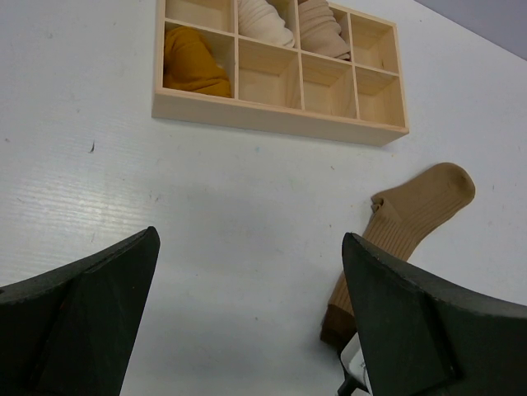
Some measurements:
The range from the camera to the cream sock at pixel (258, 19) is 36 centimeters.
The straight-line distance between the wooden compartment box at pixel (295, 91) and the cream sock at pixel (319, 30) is 8 centimeters.
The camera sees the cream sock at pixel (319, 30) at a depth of 38 centimeters.
